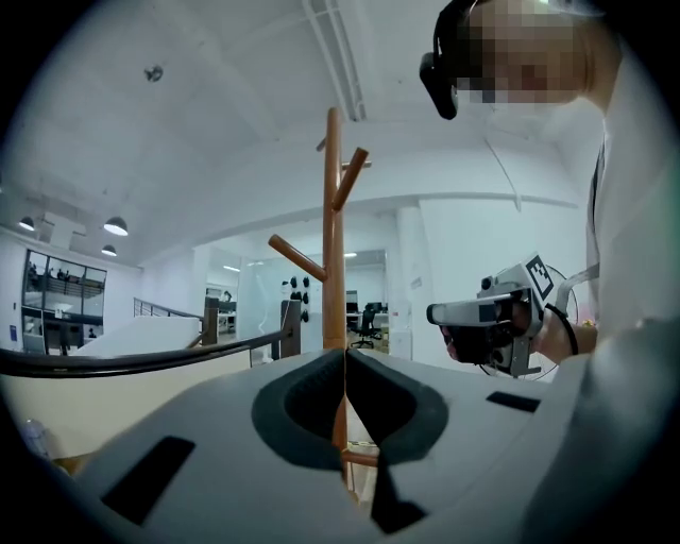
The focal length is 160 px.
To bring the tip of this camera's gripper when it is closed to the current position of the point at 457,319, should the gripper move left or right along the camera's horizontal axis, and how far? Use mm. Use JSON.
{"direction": "right", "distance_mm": 125}

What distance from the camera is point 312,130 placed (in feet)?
5.852

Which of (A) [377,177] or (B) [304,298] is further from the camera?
(B) [304,298]

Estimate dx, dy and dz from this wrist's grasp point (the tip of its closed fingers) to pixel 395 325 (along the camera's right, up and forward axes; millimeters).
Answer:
(789, -764, 2112)

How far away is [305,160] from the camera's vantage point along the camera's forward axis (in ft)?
5.572

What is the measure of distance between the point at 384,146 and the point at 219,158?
2797mm

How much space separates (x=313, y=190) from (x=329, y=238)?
1.565 meters

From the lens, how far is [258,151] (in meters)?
1.983

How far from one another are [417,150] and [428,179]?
41.5 cm

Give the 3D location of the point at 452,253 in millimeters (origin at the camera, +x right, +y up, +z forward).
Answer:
(906, 136, 1164)

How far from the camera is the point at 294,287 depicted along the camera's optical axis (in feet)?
12.002

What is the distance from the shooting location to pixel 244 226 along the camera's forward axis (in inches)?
71.76

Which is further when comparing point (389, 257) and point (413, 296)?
point (389, 257)

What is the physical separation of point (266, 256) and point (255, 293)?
1021 millimetres

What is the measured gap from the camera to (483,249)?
3.567 ft

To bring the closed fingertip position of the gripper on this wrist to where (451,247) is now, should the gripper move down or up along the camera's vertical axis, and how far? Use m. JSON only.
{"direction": "up", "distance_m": 0.244}

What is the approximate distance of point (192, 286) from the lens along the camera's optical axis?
2468mm

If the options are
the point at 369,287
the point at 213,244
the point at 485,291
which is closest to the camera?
the point at 485,291

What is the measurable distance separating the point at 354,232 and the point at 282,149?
2177mm

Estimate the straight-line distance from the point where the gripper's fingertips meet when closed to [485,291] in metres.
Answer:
0.236

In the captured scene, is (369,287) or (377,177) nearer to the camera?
(377,177)

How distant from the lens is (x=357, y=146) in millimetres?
1555

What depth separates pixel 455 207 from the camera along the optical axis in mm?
1207

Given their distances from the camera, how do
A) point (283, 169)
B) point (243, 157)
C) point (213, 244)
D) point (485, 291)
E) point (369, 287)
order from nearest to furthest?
point (485, 291), point (283, 169), point (243, 157), point (213, 244), point (369, 287)

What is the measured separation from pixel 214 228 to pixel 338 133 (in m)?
2.490

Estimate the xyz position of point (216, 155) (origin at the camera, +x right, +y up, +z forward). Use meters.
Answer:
(-2.186, 2.004, 2.027)

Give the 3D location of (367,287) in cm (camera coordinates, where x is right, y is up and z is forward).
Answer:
(86.7, -58.8, 535.7)
